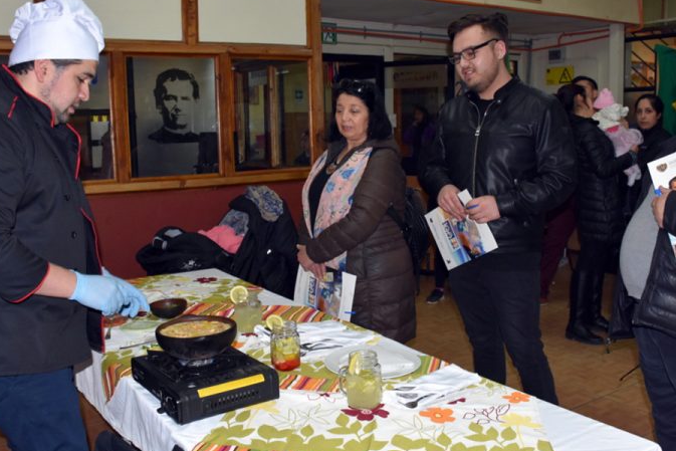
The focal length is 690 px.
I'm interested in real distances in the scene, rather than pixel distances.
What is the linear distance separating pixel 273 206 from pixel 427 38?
3.65 m

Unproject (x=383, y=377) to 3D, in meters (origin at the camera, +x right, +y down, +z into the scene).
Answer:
(0.11, 0.35, 1.61)

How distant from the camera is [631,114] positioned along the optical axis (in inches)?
261

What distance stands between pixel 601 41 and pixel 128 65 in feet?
15.7

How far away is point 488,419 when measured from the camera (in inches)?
54.0

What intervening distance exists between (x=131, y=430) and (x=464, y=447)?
80 cm

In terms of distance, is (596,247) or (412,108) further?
(412,108)

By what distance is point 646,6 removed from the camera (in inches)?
252

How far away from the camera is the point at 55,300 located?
155cm

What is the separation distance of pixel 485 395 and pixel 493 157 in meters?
0.99

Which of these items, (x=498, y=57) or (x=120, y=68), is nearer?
(x=498, y=57)

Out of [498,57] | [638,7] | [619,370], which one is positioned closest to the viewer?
[498,57]

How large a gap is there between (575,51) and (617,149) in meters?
3.17

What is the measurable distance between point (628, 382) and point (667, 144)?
1.88 meters

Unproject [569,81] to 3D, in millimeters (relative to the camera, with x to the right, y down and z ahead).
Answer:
(2358, -1466, 6965)

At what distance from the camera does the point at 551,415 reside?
1.39 meters

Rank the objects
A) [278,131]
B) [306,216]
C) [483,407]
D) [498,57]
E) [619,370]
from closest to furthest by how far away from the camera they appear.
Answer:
1. [483,407]
2. [498,57]
3. [306,216]
4. [619,370]
5. [278,131]

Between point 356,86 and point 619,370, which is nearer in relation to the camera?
point 356,86

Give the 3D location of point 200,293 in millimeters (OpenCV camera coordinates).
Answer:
(-503, 250, 2541)

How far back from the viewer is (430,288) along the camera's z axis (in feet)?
18.2

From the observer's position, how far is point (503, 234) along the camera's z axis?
224cm

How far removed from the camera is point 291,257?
3703mm

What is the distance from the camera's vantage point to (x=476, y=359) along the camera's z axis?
2.45m
